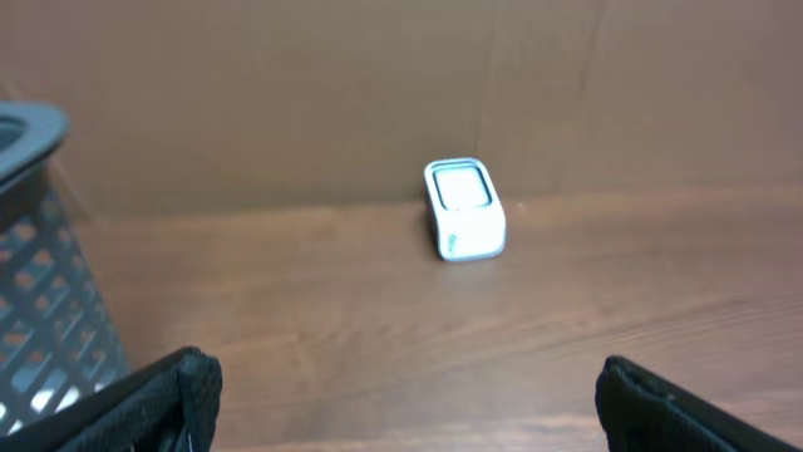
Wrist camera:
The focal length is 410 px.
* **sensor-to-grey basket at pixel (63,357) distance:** 0.26 m
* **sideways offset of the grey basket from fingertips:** Left: 0.22 m
